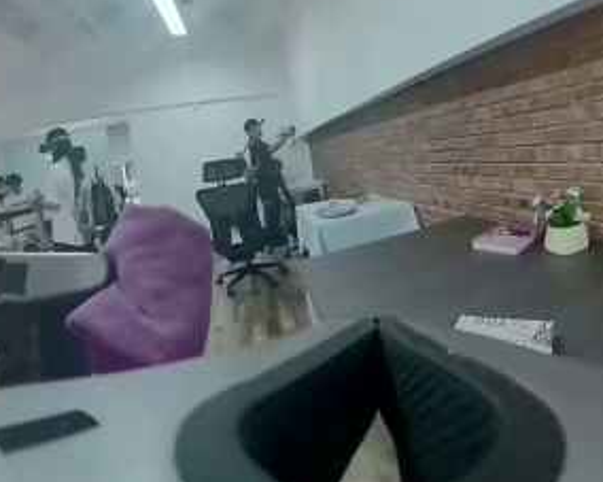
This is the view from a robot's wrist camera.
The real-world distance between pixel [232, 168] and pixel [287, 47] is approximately 2.7 m.
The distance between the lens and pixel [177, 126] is 4.3 m.
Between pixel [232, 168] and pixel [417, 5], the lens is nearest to pixel [417, 5].
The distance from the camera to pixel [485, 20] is 0.7 m.
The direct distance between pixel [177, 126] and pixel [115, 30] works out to 1.6 m.
